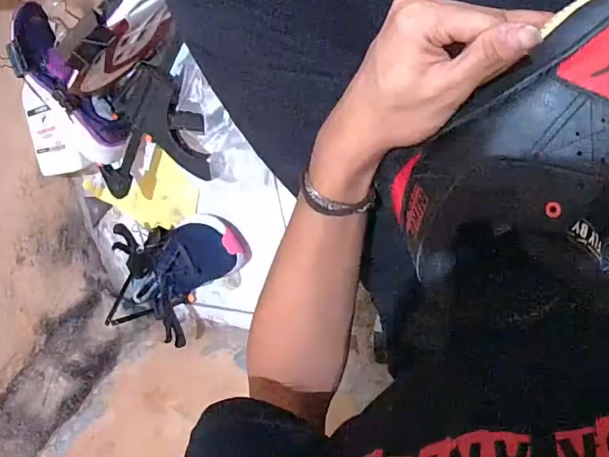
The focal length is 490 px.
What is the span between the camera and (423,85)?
23.9cm

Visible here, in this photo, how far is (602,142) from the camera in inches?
8.43

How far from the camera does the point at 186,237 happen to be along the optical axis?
675 millimetres

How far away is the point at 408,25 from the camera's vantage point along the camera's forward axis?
0.742 feet

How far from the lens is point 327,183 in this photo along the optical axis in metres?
0.298

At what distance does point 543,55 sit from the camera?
0.743ft

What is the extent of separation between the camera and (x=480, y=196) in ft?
0.776

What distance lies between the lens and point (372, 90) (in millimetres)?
255

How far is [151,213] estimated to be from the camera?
0.753 metres

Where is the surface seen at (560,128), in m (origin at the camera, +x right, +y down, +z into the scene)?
(0.131, -0.053, 0.222)
